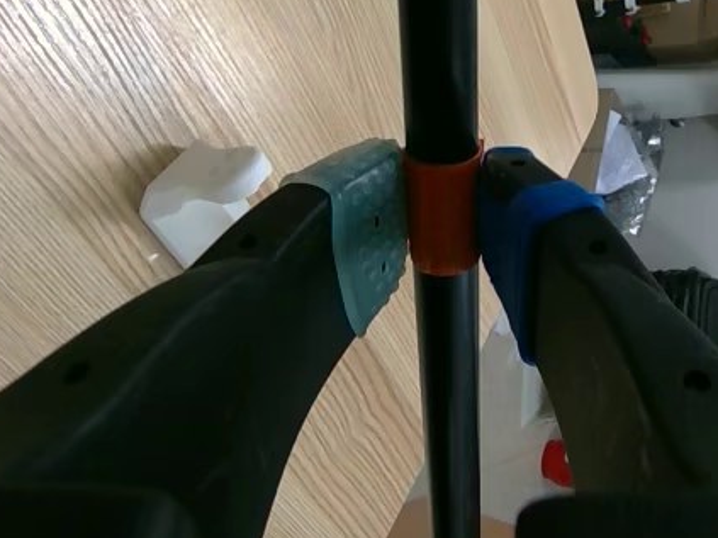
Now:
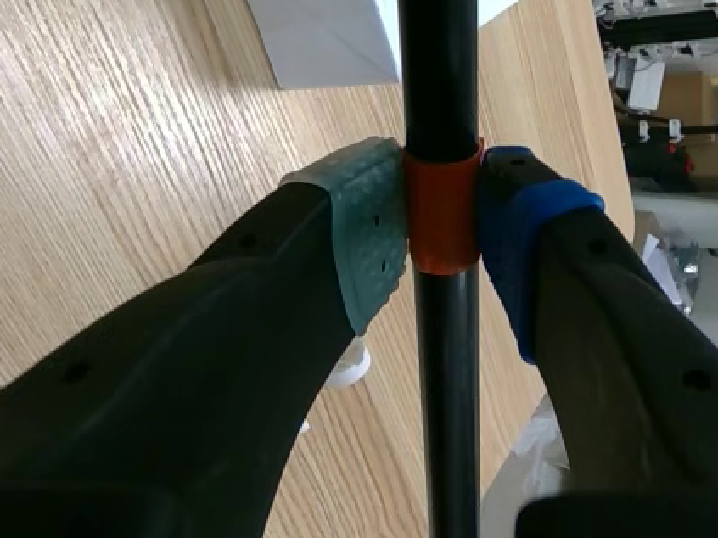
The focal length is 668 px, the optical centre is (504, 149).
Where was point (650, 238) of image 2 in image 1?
[613, 114]
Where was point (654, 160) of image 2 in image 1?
[611, 36]
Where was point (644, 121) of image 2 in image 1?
out of view
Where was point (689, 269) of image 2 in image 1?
[653, 141]
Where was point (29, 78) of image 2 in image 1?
out of view
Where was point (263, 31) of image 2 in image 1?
out of view
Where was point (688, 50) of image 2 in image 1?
out of view
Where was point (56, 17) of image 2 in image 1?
out of view
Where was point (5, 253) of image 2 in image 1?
out of view
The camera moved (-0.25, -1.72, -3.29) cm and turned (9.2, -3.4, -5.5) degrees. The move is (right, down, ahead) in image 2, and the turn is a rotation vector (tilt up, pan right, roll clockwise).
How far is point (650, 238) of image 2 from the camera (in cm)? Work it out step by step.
Same point in image 1: (613, 114)
Lens distortion: small
Corrected for the turn = (613, 114) rotated by (-9.2, 3.4, 5.5) degrees = (653, 234)
Disparity in y = 234 − 238 = -4 px, too small to triangulate
Depth by eye ≈ 221.4 cm
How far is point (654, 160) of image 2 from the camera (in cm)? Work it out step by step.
Same point in image 1: (611, 36)
Lens distortion: small
Corrected for the turn = (611, 36) rotated by (-9.2, 3.4, 5.5) degrees = (656, 156)
Disparity in y = 156 − 160 = -4 px, too small to triangulate
Depth by eye ≈ 249.2 cm
